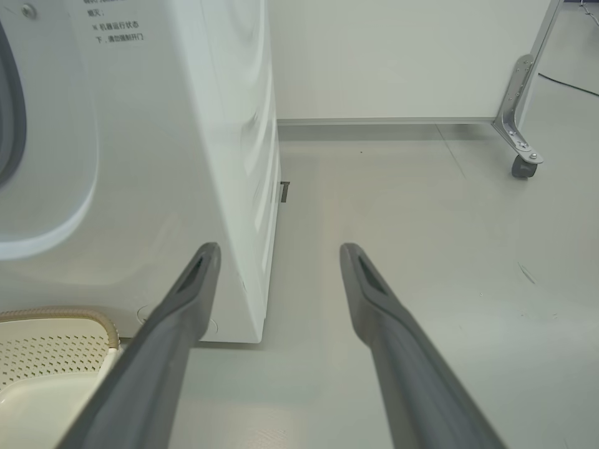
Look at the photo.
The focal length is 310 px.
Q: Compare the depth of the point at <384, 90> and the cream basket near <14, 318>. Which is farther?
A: The point at <384, 90>.
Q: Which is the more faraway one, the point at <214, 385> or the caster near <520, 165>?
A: The caster near <520, 165>.
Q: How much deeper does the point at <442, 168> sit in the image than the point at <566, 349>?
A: 36.3 cm.
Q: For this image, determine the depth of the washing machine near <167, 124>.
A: 21.4 cm.
